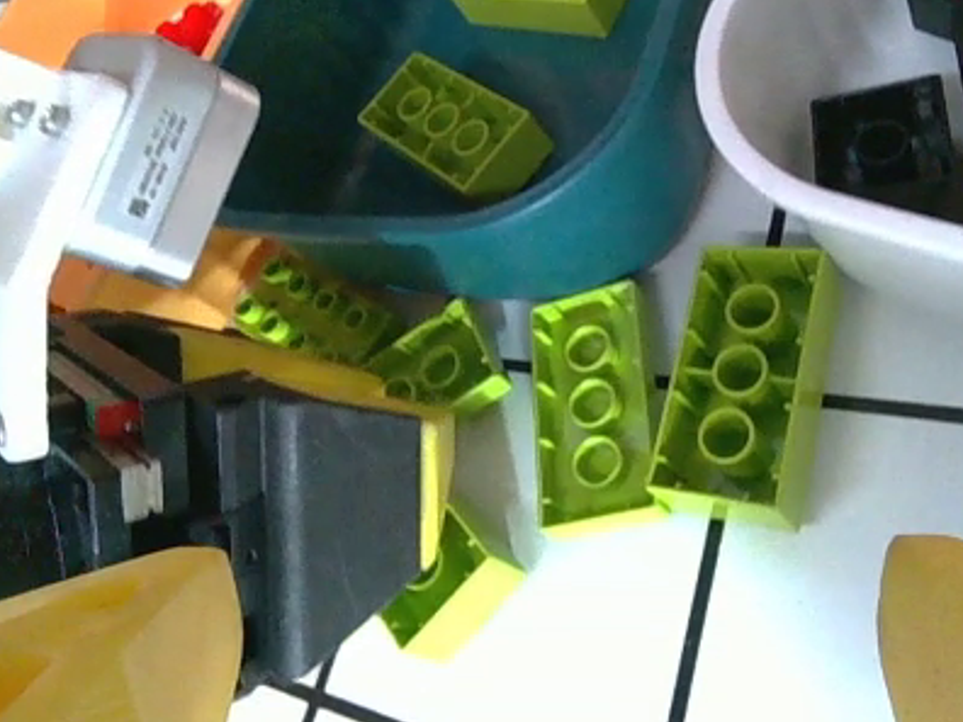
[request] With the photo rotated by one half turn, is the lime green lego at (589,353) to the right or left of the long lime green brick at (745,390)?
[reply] right
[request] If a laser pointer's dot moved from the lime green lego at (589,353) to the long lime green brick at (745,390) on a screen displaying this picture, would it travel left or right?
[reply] right
